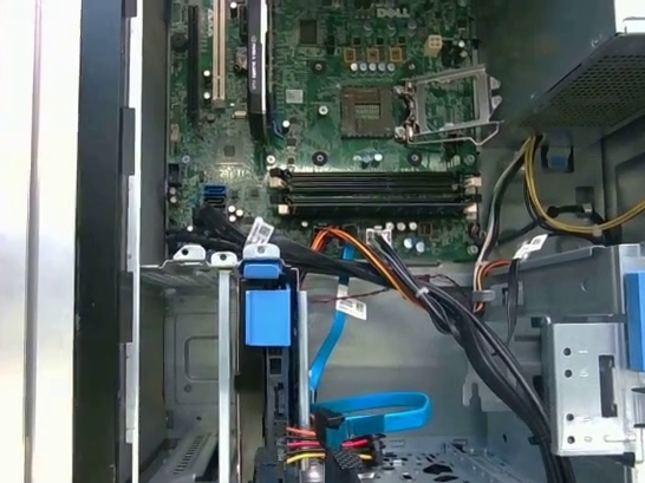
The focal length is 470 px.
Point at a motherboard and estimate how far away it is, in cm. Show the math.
Position in the image: (306, 109)
Edges: (169, 130), (457, 130)
Apparent size = 457 - 169 = 288 px
Real size ~ 22.5 cm
Distance = focal length * real size / apparent size = 470 * 22.5 / 288 = 36.7 cm
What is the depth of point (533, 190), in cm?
34.5
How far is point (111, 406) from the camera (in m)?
0.204
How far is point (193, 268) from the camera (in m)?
0.250
